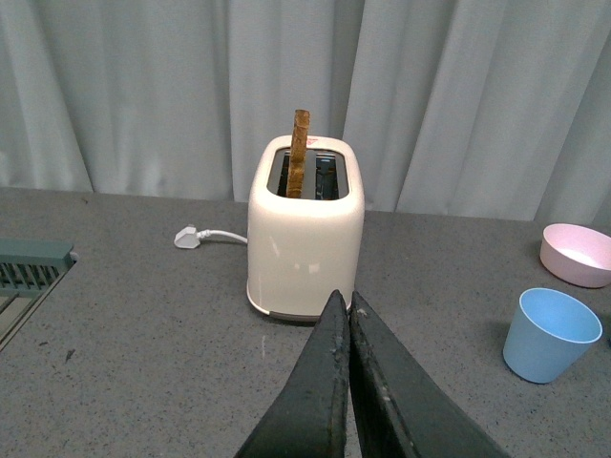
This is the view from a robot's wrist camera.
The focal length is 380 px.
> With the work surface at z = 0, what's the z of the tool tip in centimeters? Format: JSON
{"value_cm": 27.8}
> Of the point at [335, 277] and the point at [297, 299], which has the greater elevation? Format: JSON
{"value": "point at [335, 277]"}
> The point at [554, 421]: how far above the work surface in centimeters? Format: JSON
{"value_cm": 0.0}
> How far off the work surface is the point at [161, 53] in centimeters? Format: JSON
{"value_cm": 25.3}
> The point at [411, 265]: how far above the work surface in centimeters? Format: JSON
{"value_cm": 0.0}
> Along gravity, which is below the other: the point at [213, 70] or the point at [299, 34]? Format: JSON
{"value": "point at [213, 70]"}
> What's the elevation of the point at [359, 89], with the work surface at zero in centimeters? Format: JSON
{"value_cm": 22.0}
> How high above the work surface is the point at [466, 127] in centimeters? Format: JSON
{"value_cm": 17.4}
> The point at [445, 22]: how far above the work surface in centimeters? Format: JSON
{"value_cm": 31.8}
